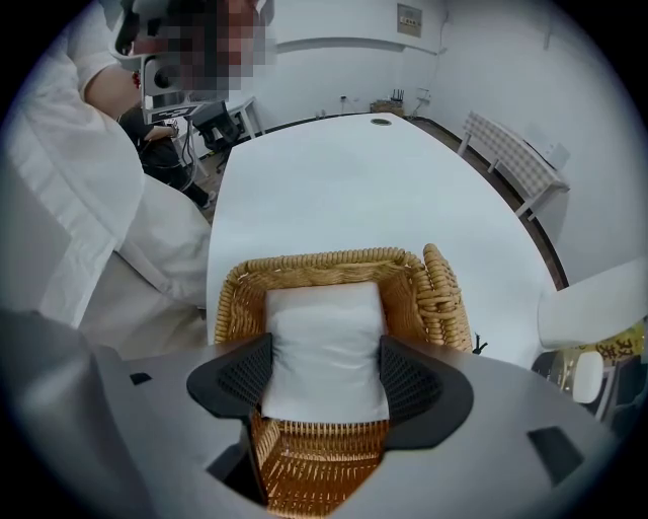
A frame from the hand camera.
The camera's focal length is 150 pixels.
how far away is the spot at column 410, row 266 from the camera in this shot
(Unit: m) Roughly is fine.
0.09 m
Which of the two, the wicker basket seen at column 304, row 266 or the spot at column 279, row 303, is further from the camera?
The spot at column 279, row 303
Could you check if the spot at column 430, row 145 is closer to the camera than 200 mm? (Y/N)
N
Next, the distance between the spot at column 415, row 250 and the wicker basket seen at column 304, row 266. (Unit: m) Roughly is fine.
0.16 m
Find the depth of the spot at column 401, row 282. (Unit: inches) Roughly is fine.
4 in
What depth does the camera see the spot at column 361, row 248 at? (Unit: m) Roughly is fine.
0.19 m
